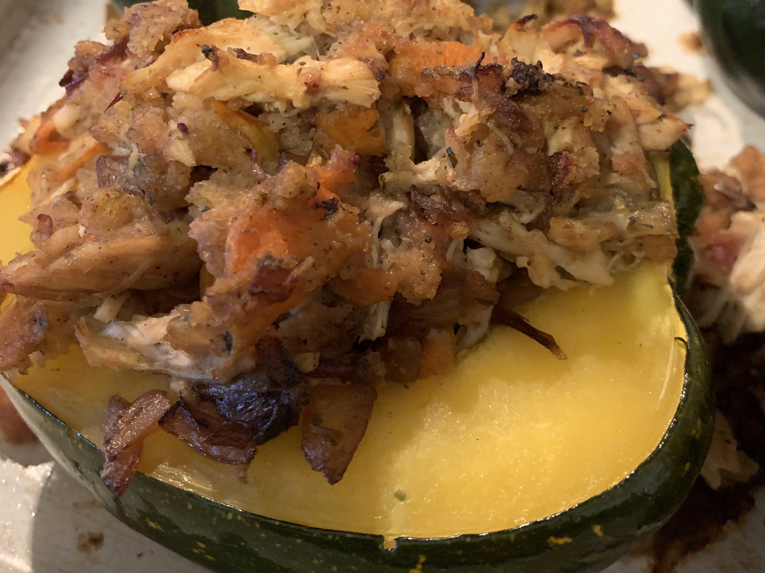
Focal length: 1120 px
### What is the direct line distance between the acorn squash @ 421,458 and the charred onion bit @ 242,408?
about 30 mm

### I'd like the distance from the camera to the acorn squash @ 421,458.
about 179 mm

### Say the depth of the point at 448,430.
about 180 mm

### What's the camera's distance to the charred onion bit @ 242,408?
about 173 mm

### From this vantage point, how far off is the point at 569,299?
about 188 mm

